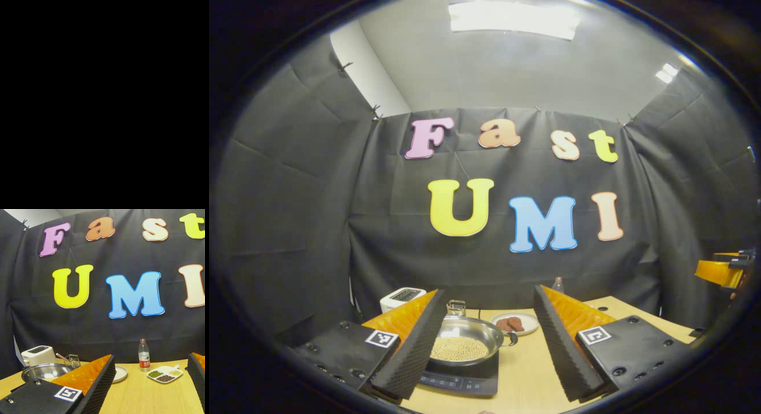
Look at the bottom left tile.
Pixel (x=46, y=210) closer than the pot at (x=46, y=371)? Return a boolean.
false
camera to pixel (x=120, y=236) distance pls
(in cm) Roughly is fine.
91cm
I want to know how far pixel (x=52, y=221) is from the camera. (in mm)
1113mm
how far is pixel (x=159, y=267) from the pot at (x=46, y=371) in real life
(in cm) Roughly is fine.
95cm
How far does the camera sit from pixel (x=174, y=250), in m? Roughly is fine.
0.78m
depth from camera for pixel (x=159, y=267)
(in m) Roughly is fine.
0.82m
